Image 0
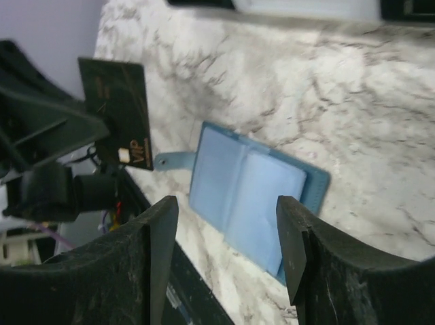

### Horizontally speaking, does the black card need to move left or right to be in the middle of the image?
right

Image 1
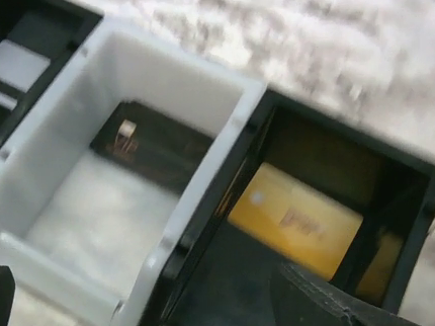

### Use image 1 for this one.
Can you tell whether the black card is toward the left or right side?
left

